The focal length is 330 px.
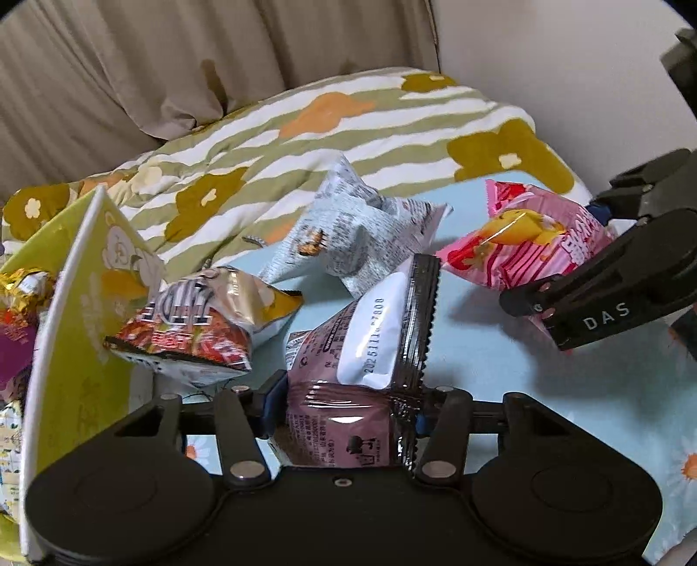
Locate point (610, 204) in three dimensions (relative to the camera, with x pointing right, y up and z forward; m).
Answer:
(0.170, 0.061, 0.147)

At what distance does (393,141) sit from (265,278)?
1.895ft

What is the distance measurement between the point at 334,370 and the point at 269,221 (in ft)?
1.72

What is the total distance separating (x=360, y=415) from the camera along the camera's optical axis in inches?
4.15

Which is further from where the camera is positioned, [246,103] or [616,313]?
[246,103]

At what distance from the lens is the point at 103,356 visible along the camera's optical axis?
17.2 cm

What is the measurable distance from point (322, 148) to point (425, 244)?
578 millimetres

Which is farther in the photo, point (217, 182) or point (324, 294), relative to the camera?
point (217, 182)

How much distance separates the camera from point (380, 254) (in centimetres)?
19.0

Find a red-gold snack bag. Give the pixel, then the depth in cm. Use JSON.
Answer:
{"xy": [195, 322], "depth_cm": 17.1}

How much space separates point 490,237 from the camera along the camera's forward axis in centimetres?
16.1

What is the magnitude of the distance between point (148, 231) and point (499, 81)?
1122 millimetres

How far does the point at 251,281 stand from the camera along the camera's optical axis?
0.21 m

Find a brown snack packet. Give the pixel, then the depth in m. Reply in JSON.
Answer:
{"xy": [362, 369], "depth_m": 0.110}

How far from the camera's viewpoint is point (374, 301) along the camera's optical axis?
0.391 ft

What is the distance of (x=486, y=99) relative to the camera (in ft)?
2.30

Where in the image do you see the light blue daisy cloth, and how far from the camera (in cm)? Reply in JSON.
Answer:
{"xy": [478, 369], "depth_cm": 19.3}

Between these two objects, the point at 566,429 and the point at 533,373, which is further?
the point at 533,373

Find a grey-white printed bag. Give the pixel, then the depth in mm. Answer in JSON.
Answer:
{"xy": [356, 236], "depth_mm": 186}

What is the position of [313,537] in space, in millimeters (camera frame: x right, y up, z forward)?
(-5, -39, 43)

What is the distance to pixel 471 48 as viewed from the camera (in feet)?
2.62
